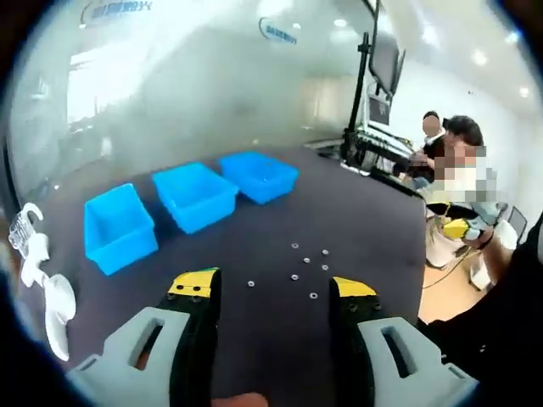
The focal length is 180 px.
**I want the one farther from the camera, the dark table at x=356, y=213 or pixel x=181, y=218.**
Of the dark table at x=356, y=213 and pixel x=181, y=218, the camera is farther from the dark table at x=356, y=213.

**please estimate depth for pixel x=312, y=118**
The range from the camera to pixel x=312, y=118 is 98.4 centimetres.

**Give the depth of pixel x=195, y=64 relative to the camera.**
The camera sees pixel x=195, y=64 at a depth of 39.9 centimetres.

